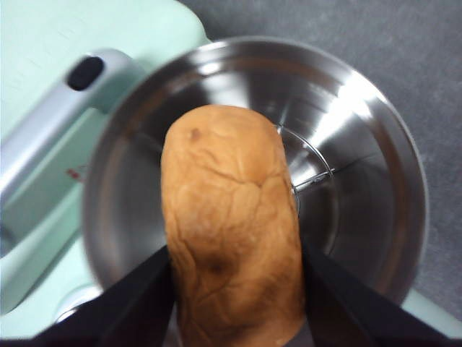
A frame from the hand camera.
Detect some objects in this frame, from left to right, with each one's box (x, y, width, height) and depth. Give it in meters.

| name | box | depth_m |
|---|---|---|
| mint green stand mixer | [0, 0, 208, 337] | 0.214 |
| stainless steel bowl | [83, 38, 345, 264] | 0.177 |

